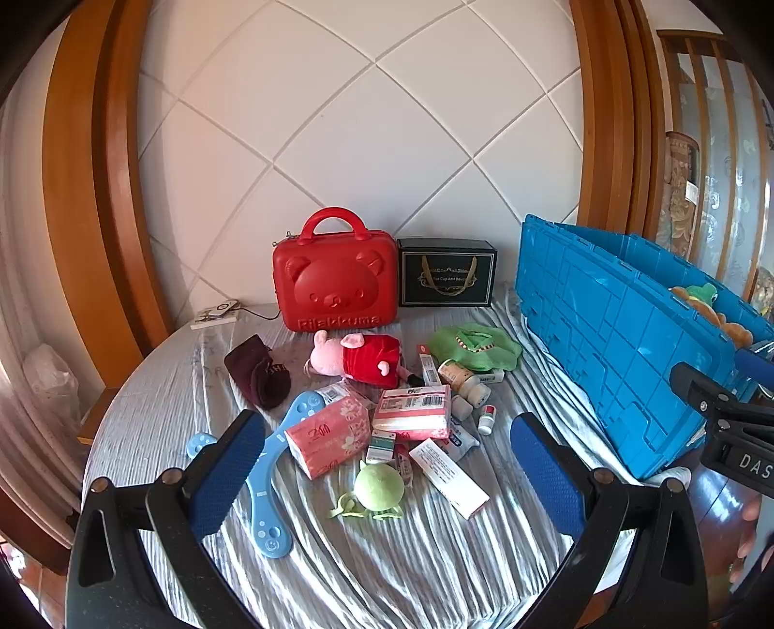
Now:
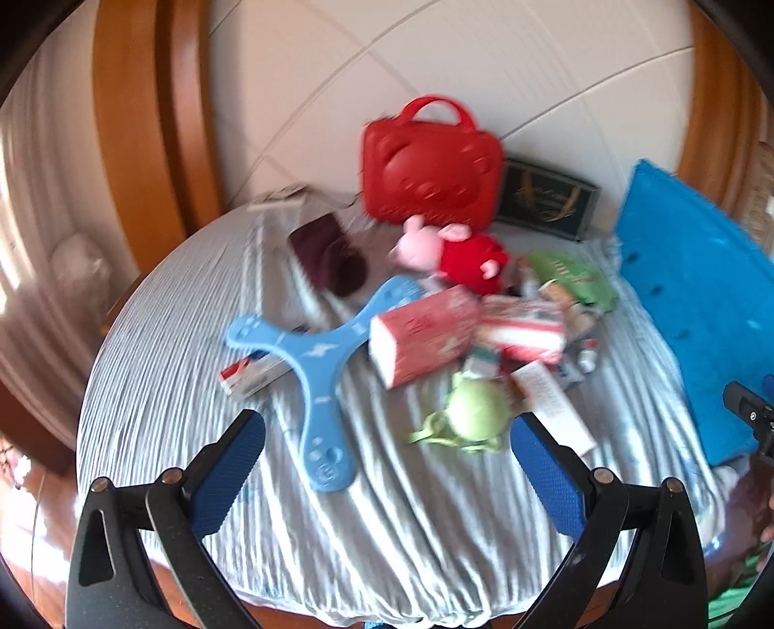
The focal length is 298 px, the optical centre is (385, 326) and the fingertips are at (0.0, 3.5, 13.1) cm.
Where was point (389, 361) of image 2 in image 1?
[302, 461]
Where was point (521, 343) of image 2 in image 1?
[412, 427]
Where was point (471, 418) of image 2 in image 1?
[370, 496]
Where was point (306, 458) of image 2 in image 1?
[256, 536]
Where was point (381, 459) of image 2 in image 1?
[308, 530]
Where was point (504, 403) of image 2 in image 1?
[401, 479]
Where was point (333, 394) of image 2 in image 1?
[269, 488]
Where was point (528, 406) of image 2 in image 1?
[427, 475]
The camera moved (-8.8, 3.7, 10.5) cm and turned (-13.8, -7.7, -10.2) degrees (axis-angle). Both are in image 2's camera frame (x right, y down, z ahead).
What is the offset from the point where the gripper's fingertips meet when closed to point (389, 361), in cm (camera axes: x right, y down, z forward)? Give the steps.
Match in image 1: (302, 461)
Lens distortion: too large to triangulate
Estimated depth ≈ 31.0 cm
Right of the camera = (x - centre x) · depth / focal length = (389 - 385) · 31.0 / 298 = 0.4 cm
Down from the camera = (y - centre y) · depth / focal length = (361 - 326) · 31.0 / 298 = 3.6 cm
From the fingertips = (right, down, depth) - fingertips = (0.4, 3.6, 31.0) - (0.0, 3.5, 13.1) = (0.4, 0.1, 17.9) cm
Between the fingers? no
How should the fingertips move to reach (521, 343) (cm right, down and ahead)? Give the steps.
Match in image 1: (412, 427)
Lens distortion: too large to triangulate
Estimated depth ≈ 34.0 cm
Right of the camera ≈ 16.8 cm
Down from the camera ≈ 2.1 cm
From the fingertips = (right, down, depth) - fingertips = (16.8, 2.1, 34.0) - (0.0, 3.5, 13.1) = (16.8, -1.4, 20.9) cm
Between the fingers? no
